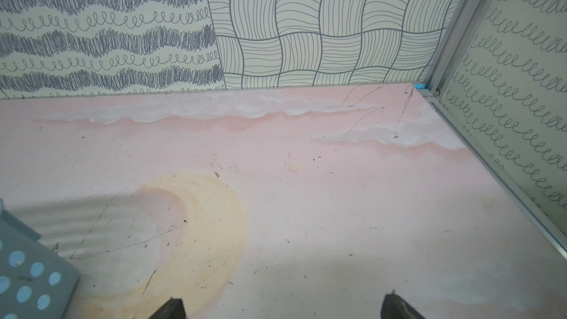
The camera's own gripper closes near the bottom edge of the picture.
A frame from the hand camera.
The fingertips would draw level with the blue basket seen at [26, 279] after a forward move of 3 centimetres.
Aligning the TCP with the blue basket requires a shift to the left.
